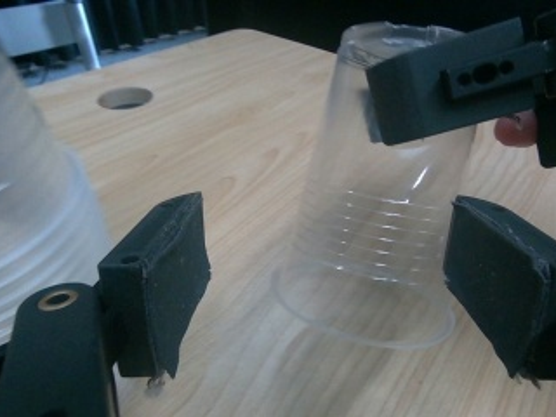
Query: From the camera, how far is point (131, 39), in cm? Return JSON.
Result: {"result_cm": 205.7}
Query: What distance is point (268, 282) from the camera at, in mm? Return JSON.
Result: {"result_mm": 199}
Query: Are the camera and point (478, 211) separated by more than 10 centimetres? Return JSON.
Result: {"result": false}
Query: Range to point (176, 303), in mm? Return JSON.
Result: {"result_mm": 81}
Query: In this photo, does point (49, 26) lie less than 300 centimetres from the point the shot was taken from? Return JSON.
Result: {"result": true}
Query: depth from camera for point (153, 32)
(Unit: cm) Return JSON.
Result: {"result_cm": 213.7}
